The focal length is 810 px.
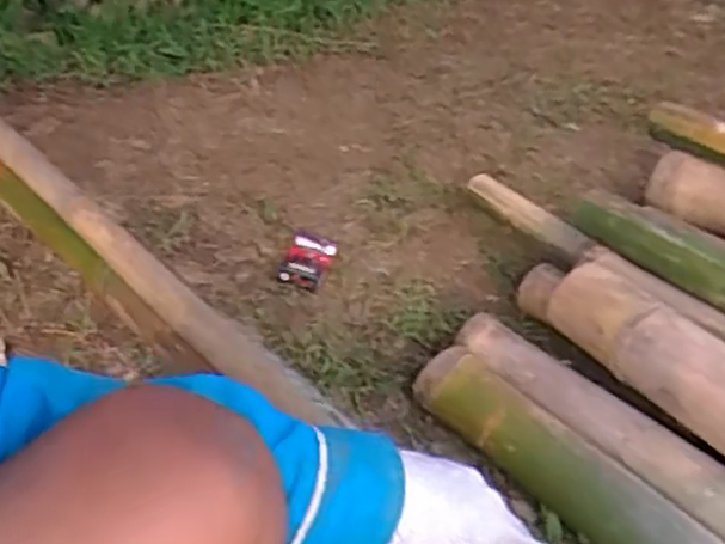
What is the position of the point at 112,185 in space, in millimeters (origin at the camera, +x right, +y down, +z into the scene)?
(-418, -144, 1321)

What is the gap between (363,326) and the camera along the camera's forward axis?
1.07 metres

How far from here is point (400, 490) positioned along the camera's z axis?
518 mm

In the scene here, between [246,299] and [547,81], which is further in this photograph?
[547,81]

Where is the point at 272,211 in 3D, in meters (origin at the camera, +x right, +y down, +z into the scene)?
(-0.143, -0.096, 1.268)

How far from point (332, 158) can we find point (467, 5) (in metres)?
0.90

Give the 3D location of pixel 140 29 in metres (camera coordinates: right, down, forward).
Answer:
(-0.501, -0.546, 1.782)

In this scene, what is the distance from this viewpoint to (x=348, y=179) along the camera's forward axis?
4.585ft

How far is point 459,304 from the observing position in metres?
1.12

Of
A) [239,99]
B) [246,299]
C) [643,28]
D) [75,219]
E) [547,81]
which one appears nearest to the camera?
[75,219]

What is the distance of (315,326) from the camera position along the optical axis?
1078mm

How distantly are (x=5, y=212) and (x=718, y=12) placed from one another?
5.890ft

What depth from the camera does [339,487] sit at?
0.49 meters

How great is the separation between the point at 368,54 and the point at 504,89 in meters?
0.33

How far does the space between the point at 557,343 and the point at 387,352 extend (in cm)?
22.7

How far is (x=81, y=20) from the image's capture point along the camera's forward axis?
1785mm

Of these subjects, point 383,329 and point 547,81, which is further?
point 547,81

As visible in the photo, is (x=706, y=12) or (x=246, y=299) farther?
(x=706, y=12)

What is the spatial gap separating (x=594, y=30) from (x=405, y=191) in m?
0.95

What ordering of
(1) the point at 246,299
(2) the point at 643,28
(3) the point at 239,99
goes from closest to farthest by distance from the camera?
(1) the point at 246,299 → (3) the point at 239,99 → (2) the point at 643,28

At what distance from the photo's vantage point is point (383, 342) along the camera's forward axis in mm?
1052

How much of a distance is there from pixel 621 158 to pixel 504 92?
0.29 metres

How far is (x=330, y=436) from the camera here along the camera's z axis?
51.2 centimetres
